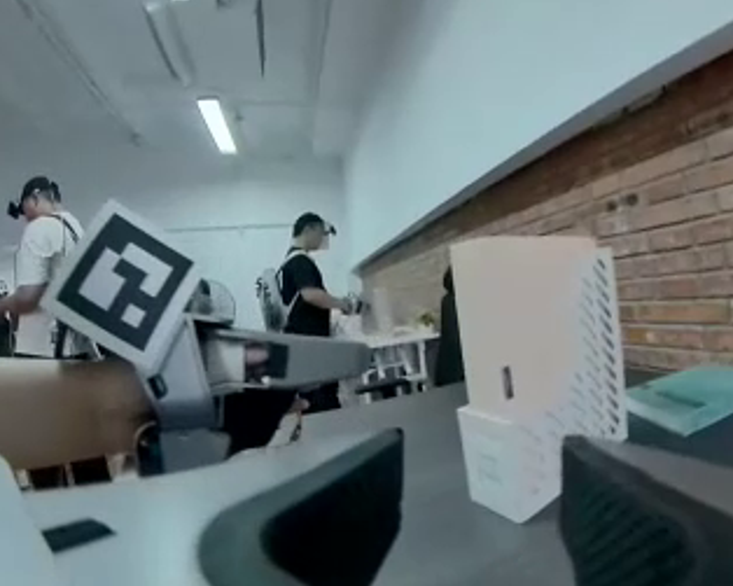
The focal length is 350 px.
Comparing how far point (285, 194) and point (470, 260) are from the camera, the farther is point (285, 194).
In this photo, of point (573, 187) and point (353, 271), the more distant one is point (353, 271).
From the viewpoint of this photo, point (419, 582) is 0.3 metres away.
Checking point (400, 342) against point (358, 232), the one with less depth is point (400, 342).
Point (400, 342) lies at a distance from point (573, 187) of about 1.5 metres.
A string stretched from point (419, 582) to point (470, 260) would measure 0.3 metres.
